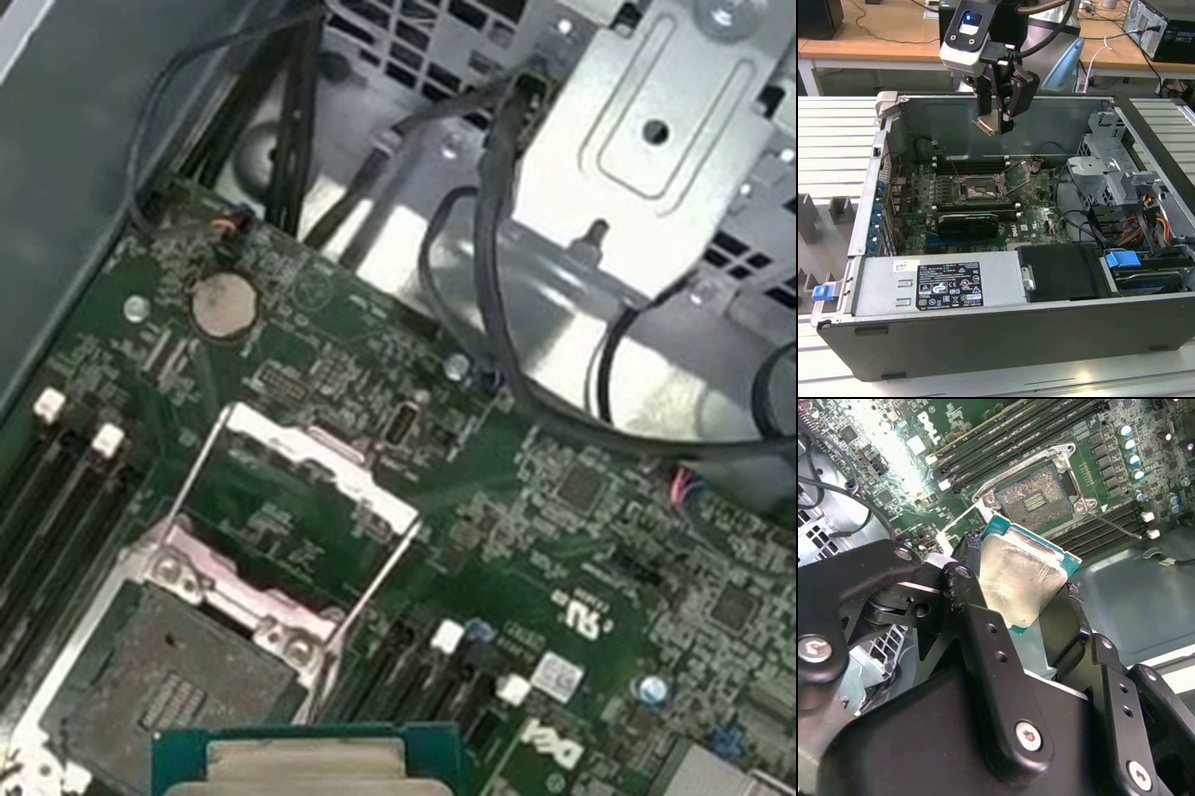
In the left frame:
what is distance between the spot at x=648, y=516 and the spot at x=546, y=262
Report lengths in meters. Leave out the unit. 0.088
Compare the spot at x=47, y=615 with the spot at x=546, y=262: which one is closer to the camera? spot at x=47, y=615
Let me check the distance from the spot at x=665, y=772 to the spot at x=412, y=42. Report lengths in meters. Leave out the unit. 0.230
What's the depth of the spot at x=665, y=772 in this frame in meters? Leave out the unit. 0.331
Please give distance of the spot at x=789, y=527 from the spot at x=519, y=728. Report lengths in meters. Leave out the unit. 0.108
